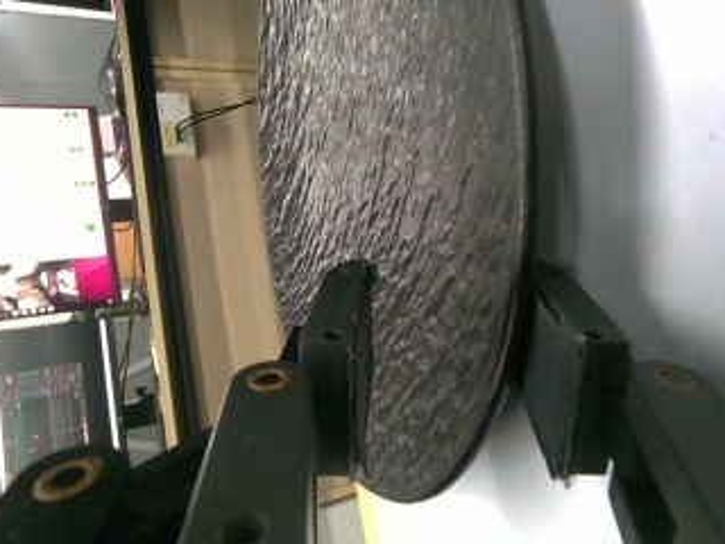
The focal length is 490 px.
> Would you say point (1, 456) sits under 70 centimeters away from the camera?
(A) No
(B) Yes
A
> Depth to the lit monitor seen at (30, 209), please.
(A) 37.6 centimeters
(B) 58.5 centimeters
(C) 142.2 centimeters
(D) 91.2 centimeters
C
> Give me the depth of point (168, 479).
(A) 6.4 centimeters
(B) 3.7 centimeters
(C) 11.2 centimeters
A
> Work out which of point (424, 425) and point (19, 173) is closer to the camera.
(A) point (19, 173)
(B) point (424, 425)
B
> What's the distance to point (46, 250) from the camera position?
(A) 298.0 centimeters
(B) 143.3 centimeters
B
> What distance separates point (150, 116) from the camera?
(A) 47.2 centimeters
(B) 98.8 centimeters
(C) 22.5 centimeters
B
> Report the point-to-point distance between the lit monitor seen at (30, 209) and point (19, 173).
(A) 6.7 centimeters
(B) 15.9 centimeters
(C) 4.4 centimeters
(D) 10.4 centimeters
D
> How far apart are point (46, 250) and point (424, 425) in real space, point to point?
(A) 295.5 centimeters
(B) 159.4 centimeters
B
